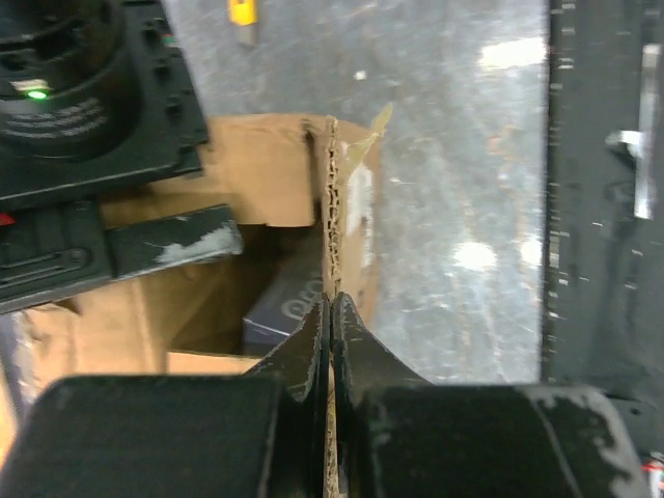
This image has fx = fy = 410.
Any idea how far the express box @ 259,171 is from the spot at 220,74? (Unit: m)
0.278 metres
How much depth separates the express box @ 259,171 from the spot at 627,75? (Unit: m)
0.112 metres
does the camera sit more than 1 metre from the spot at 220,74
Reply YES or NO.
NO
